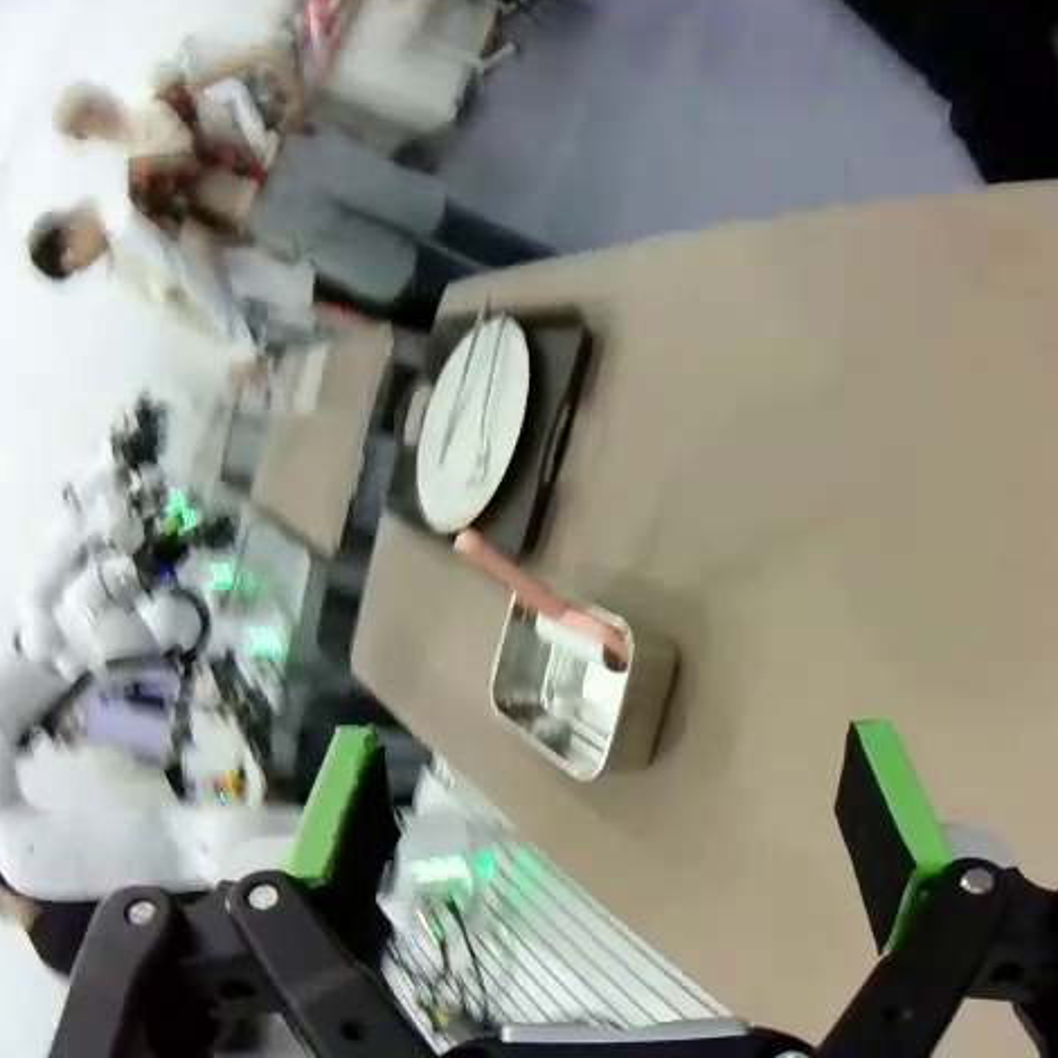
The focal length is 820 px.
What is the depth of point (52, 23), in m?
3.208
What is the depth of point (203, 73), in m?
1.755
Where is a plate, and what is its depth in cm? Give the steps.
Location: (451, 449)
Opposite edges: (438, 532), (506, 315)
Size in pixels = sqrt((506 - 438)**2 + (532 - 315)**2) = 227 px
Real size ~ 26.8 cm
Distance from the camera = focal length * real size / size in pixels = 820 * 26.8 / 227 = 96.8 cm
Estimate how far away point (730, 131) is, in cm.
230.8
